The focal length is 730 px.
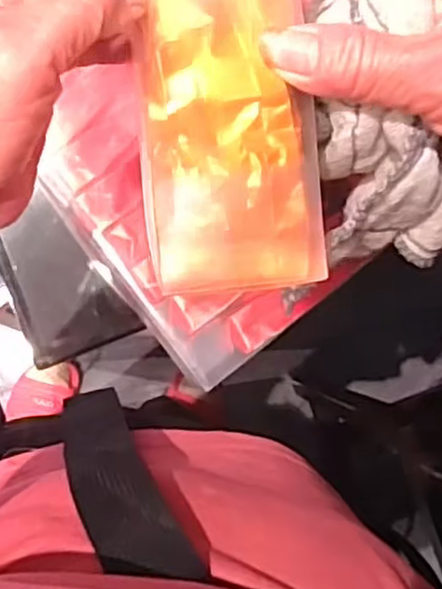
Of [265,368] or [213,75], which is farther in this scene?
[265,368]

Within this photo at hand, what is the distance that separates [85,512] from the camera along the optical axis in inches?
11.32

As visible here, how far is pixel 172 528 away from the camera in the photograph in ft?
0.88

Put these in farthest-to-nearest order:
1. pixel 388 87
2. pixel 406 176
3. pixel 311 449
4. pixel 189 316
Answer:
1. pixel 311 449
2. pixel 189 316
3. pixel 406 176
4. pixel 388 87

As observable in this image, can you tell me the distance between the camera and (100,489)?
0.961ft

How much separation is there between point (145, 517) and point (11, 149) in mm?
144

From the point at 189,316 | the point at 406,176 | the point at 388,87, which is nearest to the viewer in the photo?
the point at 388,87

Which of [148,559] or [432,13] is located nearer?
[432,13]

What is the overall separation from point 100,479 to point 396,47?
19.7 cm

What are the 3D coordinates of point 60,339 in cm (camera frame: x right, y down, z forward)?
(-10.8, 3.0, 48.6)

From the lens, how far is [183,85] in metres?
0.24

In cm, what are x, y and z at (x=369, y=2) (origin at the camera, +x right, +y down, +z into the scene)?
(5.0, -9.8, 24.4)

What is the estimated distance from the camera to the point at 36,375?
1113 millimetres

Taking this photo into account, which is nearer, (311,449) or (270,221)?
(270,221)

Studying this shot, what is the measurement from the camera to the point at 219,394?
1.21 meters

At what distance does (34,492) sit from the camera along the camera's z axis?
0.30m

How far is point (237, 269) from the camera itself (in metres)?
0.27

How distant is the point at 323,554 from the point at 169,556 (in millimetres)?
66

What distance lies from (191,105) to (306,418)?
1.00 m

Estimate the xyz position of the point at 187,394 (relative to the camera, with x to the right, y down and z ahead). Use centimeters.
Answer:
(-5.3, 15.7, 116.1)

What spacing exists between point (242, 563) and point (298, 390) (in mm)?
933

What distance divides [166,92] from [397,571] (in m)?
0.22

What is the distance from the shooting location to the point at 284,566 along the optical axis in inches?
11.15
